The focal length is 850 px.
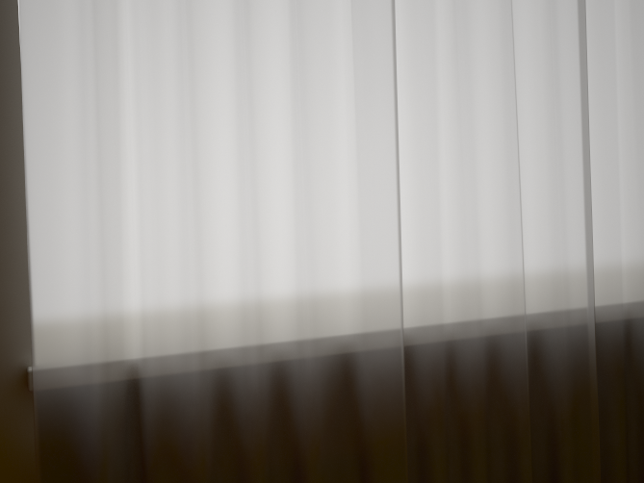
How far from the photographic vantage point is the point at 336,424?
1.71 meters

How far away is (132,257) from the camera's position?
155 centimetres

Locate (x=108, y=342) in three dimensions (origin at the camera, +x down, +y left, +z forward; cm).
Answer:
(18, 38, 149)

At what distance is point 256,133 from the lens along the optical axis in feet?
5.15

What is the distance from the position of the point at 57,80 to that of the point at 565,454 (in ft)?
4.18

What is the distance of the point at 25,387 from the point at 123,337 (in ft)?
0.67

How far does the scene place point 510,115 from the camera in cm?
175

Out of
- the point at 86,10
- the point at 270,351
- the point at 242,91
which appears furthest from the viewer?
the point at 270,351

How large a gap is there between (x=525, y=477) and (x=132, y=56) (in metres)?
1.15

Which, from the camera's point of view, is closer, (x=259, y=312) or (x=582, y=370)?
(x=259, y=312)

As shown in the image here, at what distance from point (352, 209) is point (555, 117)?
0.48m

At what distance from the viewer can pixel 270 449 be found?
1647 mm

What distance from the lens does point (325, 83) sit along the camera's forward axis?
1.64m

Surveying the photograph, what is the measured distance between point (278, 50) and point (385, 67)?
0.21m

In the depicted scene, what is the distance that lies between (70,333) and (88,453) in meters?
0.21

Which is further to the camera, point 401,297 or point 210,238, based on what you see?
point 401,297

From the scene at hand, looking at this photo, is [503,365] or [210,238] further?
[503,365]

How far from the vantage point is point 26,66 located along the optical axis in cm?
142

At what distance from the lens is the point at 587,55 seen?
6.12ft

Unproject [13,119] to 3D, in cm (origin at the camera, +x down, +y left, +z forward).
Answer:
(-22, 56, 150)

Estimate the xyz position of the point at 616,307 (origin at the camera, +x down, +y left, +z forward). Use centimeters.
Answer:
(14, -64, 191)

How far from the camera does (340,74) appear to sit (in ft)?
5.44

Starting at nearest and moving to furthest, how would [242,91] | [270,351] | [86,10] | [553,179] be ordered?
[86,10], [242,91], [270,351], [553,179]
